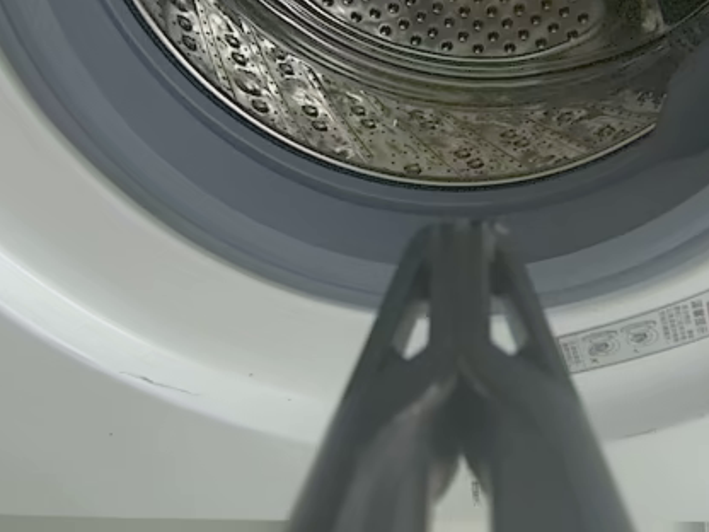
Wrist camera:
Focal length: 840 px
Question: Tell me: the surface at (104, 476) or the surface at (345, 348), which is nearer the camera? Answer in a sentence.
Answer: Between the surface at (104, 476) and the surface at (345, 348), the one that comes first in depth is the surface at (345, 348).

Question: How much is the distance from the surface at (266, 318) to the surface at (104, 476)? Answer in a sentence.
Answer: As the crow flies, the surface at (266, 318) to the surface at (104, 476) is 14.1 centimetres.

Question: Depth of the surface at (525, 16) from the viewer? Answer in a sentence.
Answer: The camera is separated from the surface at (525, 16) by 68.7 centimetres.

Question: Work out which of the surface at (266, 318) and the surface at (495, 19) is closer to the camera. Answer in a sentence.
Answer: Of the surface at (266, 318) and the surface at (495, 19), the shallower in depth is the surface at (266, 318).

